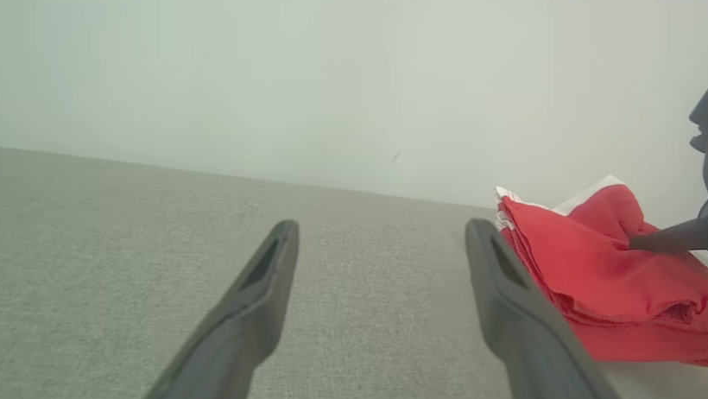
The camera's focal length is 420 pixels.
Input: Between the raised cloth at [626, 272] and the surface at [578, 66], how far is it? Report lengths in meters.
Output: 0.483
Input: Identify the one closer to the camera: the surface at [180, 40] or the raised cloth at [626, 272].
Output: raised cloth at [626, 272]
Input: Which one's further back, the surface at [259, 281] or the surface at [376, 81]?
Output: surface at [376, 81]
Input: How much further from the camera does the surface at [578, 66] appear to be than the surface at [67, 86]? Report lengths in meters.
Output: 0.108
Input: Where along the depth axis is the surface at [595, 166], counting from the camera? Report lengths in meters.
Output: 0.761
